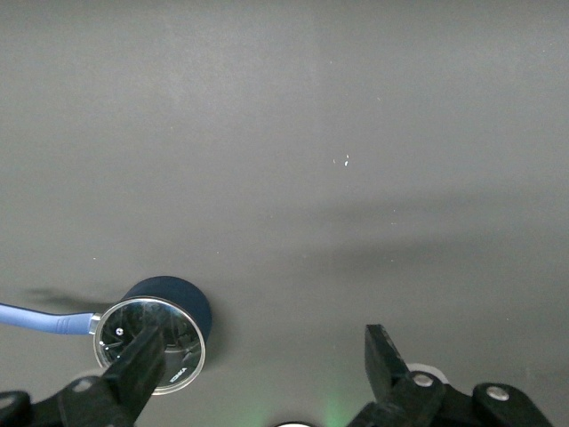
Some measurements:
Prompt: How far does the spot at x=284, y=132 lie from the point of view of this shot?
1. 52.1 cm
2. 113.5 cm
Response: 1. 52.1 cm

Prompt: Give me the range from the camera to the blue handle at x=40, y=318.
1. 113.3 cm
2. 52.8 cm
3. 24.6 cm
Response: 2. 52.8 cm

Prompt: What's the length of the vector from the blue handle at x=40, y=318 to the spot at x=282, y=400?
1. 44.0 cm
2. 30.7 cm
3. 21.4 cm
Response: 1. 44.0 cm

Prompt: How far away from the viewer does the spot at x=84, y=40 sit?
1. 16.4 cm
2. 48.7 cm
3. 9.5 cm
4. 28.2 cm
Response: 2. 48.7 cm

Prompt: Straight-line distance, the spot at x=401, y=245 to the spot at x=226, y=24?
1. 130.2 cm
2. 74.8 cm
3. 226.8 cm
4. 42.9 cm
Response: 4. 42.9 cm

